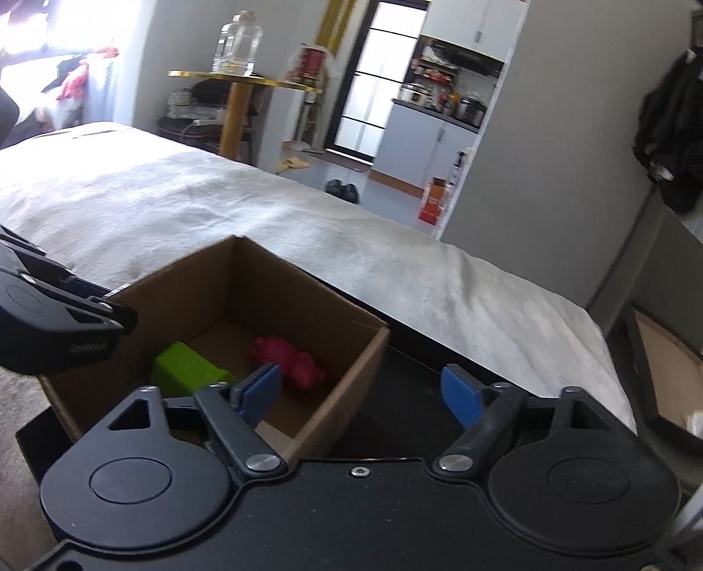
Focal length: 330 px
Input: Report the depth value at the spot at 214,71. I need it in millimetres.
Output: 703mm
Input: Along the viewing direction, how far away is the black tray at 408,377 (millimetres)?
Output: 313mm
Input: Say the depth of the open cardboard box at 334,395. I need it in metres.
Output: 0.164m
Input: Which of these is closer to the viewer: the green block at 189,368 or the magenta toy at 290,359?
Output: The green block
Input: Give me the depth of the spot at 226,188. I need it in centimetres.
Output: 61.0cm
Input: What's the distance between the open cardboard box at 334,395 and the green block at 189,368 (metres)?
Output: 0.101m
